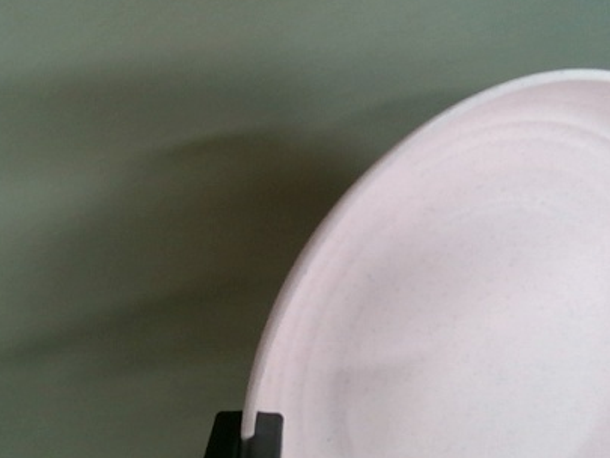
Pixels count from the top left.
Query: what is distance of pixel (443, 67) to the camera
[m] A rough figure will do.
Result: 0.26 metres.
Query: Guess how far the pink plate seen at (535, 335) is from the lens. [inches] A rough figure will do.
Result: 8 inches or so.
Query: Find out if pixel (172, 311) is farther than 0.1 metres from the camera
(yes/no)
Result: Yes
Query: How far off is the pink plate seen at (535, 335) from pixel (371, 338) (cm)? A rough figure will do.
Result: The distance is about 6 centimetres.
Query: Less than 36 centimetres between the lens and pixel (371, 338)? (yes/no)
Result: Yes
